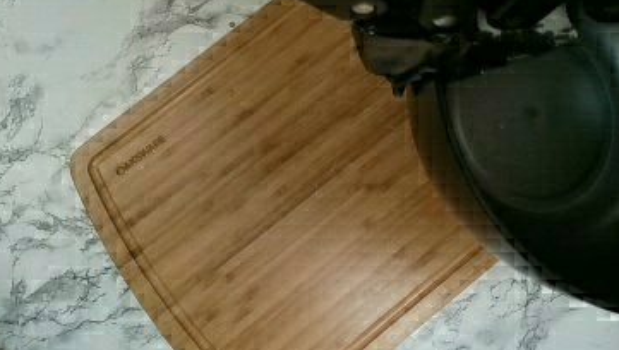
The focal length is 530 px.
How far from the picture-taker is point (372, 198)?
1.440 ft

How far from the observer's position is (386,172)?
0.441 metres

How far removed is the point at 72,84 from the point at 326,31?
23.8 cm

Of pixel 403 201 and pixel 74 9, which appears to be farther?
pixel 74 9

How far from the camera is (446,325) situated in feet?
1.416

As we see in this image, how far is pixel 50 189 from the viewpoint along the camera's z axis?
0.480 metres

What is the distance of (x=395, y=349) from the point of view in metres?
0.433

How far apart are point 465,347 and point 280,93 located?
262 mm

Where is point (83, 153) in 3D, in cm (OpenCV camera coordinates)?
(-20.2, -1.9, 48.0)

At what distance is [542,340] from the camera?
1.384ft

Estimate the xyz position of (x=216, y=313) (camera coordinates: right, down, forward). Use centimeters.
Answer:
(-7.6, 11.4, 43.7)

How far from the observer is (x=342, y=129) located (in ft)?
1.480

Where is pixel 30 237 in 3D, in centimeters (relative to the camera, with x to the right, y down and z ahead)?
(-24.7, 5.5, 47.6)

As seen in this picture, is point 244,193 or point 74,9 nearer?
point 244,193

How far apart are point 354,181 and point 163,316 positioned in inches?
7.69

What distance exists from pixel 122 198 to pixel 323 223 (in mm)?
176

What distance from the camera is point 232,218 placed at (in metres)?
0.446

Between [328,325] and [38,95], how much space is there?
0.336m

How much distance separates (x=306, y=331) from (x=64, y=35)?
13.84 inches

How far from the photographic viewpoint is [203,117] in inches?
18.35

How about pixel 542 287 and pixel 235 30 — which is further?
pixel 235 30
